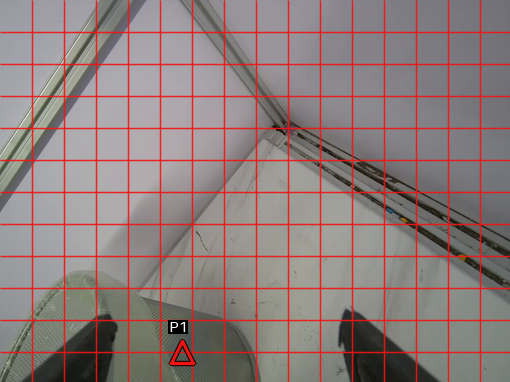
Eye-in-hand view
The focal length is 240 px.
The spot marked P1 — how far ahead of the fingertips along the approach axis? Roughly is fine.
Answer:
0.11 m
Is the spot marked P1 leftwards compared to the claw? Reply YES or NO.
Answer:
YES
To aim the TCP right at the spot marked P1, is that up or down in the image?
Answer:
down
